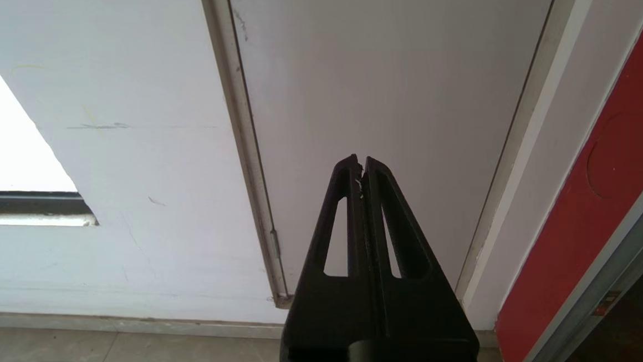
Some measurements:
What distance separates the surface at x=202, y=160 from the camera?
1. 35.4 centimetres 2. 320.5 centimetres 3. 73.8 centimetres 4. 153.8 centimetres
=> 3.
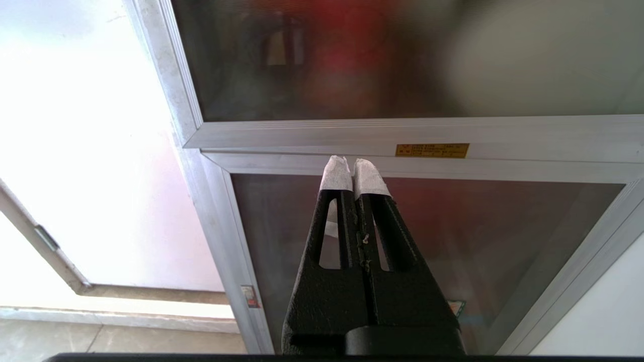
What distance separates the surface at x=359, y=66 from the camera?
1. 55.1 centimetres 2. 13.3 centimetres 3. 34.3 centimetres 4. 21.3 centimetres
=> 3.
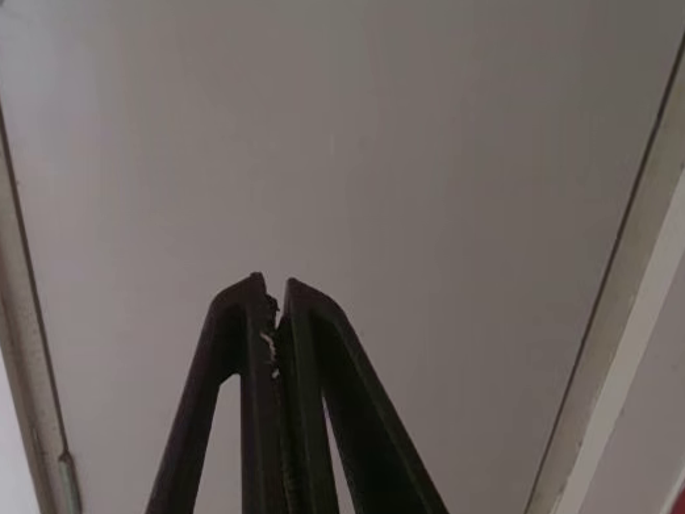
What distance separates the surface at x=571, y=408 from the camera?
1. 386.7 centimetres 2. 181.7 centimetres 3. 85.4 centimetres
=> 3.
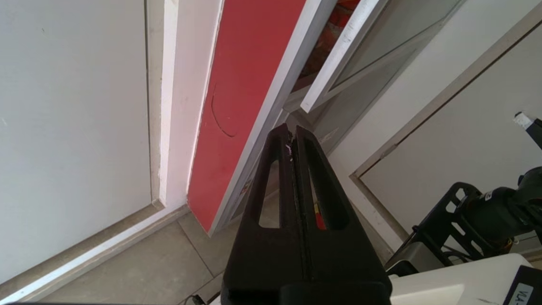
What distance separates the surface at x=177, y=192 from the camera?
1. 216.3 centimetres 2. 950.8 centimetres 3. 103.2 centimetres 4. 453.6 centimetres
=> 3.
